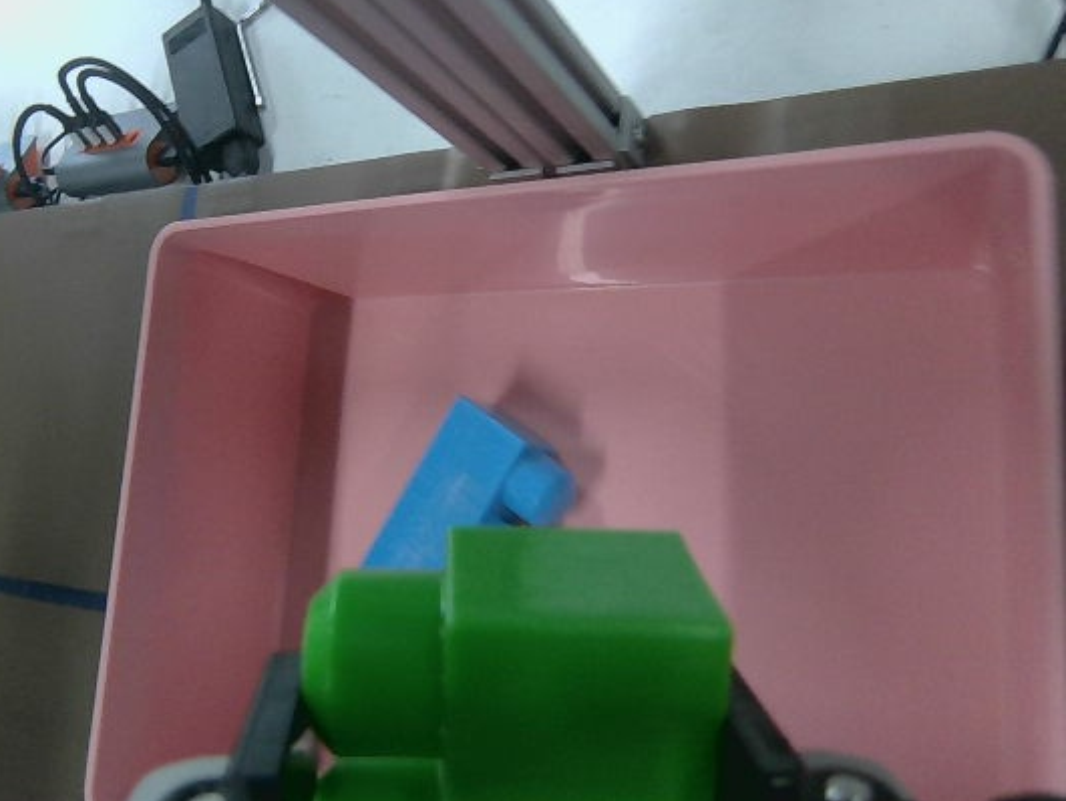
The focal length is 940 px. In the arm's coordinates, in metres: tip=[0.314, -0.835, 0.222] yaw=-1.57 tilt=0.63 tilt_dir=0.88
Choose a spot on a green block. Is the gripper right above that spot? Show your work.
Green block: at (523, 685)
Spot straight below the gripper: (495, 697)
Error right in the picture ≈ 0.025 m
Error up in the picture ≈ 0.005 m
Picture right, in the arm's axes = (cos(yaw), sin(yaw)) = (cos(-1.57), sin(-1.57)) = (0.001, -1.000)
Picture up, in the arm's axes = (-sin(yaw), cos(yaw)) = (1.000, 0.001)
Move = error right * picture right + error up * picture up = 0.025 * (0.001, -1.000) + 0.005 * (1.000, 0.001) = (0.005, -0.025) m
New position = tip + move = (0.314, -0.835) + (0.005, -0.025) = (0.319, -0.860) m
Distance to move = sqrt(0.005^2 + (-0.025)^2) = 0.025 m
Lined up (within 0.02 m)? 0.025 >= 0.02, so no
